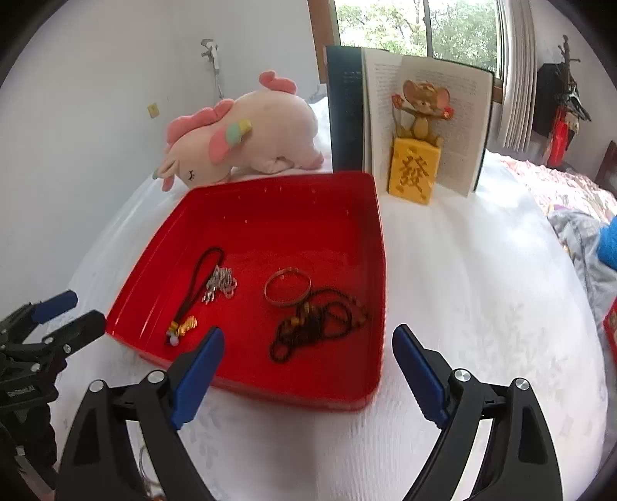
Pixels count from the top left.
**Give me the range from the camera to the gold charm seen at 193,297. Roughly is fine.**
26 centimeters

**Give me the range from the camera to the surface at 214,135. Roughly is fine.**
32 centimeters

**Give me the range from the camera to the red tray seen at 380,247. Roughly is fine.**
18 centimeters

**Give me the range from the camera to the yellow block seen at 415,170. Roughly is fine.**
28 centimeters

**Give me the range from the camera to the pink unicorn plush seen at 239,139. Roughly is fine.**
31 centimeters

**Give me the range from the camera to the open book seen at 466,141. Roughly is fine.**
25 centimeters

